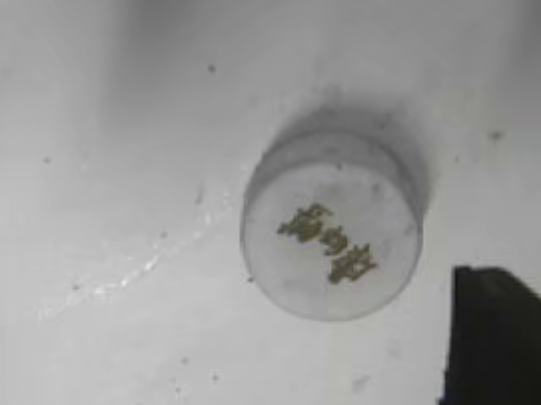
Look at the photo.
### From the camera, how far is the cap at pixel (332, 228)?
About 15.2 centimeters

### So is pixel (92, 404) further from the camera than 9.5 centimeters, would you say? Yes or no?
Yes

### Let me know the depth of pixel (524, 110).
About 15.3 centimeters

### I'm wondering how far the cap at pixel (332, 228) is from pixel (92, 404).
About 6.1 centimeters

